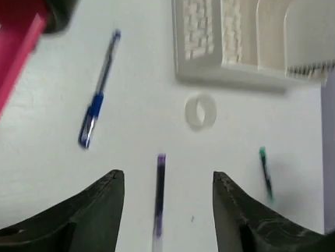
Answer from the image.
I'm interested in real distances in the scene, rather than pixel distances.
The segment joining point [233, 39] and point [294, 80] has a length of 12.9 centimeters.
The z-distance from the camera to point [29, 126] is 31.7 centimeters.
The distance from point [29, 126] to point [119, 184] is 21.7 centimeters.
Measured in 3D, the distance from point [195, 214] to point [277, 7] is 38.6 centimeters.
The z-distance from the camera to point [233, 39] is 53.7 centimeters.
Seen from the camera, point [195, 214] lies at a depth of 46.7 centimeters.
